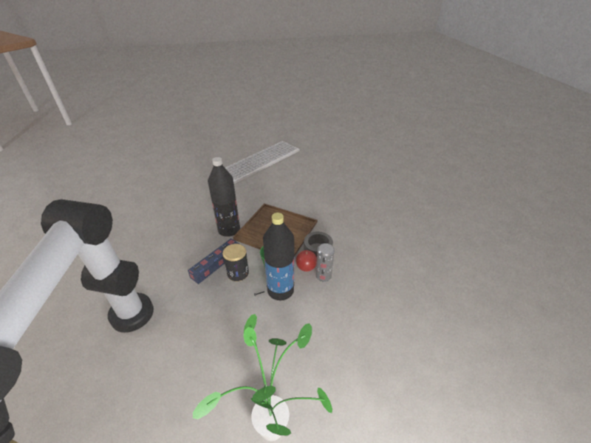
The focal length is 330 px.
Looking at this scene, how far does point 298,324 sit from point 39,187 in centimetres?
137.1

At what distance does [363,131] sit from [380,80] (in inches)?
37.51

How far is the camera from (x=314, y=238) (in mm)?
1222

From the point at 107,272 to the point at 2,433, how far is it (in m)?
0.351

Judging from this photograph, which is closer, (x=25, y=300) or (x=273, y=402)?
(x=25, y=300)

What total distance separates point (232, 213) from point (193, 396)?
0.602 meters

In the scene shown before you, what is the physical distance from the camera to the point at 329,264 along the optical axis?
1047 millimetres

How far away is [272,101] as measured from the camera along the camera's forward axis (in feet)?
7.533

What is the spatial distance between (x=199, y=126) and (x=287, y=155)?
0.647 metres

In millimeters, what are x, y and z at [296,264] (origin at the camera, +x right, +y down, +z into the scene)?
(4, 146, 1120)

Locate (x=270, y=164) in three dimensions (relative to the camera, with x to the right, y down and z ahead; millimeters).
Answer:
(-127, -285, 1648)

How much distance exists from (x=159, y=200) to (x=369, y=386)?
1.104 metres

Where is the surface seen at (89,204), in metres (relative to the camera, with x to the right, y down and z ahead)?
(-0.458, -0.039, 0.737)

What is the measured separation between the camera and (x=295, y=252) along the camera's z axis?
1.185 meters

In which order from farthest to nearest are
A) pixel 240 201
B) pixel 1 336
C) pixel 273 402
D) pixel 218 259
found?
pixel 240 201 > pixel 218 259 > pixel 273 402 > pixel 1 336

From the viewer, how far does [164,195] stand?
1.467m

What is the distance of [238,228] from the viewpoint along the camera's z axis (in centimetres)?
128.1

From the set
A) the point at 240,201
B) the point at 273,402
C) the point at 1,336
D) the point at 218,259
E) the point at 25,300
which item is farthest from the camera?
the point at 240,201

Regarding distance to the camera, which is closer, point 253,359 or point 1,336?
point 1,336

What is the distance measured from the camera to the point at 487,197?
4.796 ft

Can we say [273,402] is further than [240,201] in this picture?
No

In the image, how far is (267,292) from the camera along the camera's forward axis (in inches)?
42.17

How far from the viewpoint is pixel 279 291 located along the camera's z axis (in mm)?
1014
